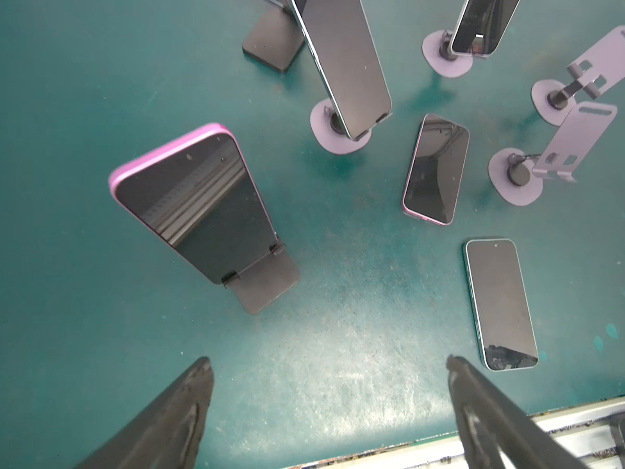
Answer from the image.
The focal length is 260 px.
**If only the left half of the picture were kept, would the pink-edged phone be cropped out?**
no

**If this photo were printed on thin paper, held up to a light and viewed from the back, on which side would the pink-edged phone be: left or right?**
right

